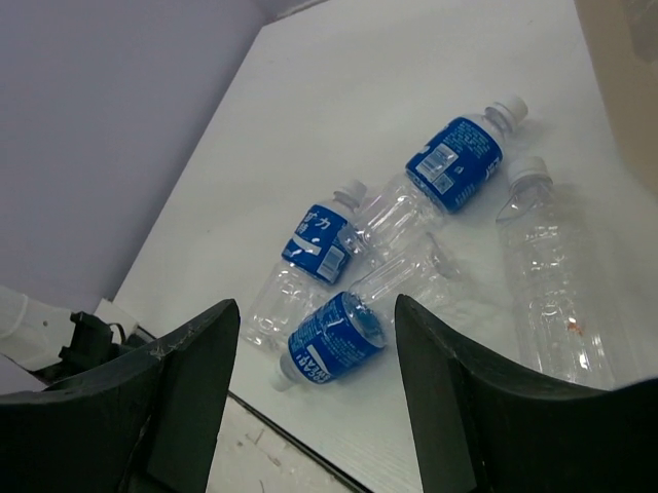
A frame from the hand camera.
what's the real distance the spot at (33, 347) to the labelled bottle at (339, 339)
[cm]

36.1 centimeters

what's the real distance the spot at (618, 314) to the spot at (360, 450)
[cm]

22.9 centimeters

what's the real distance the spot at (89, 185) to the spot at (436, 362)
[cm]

83.9 centimeters

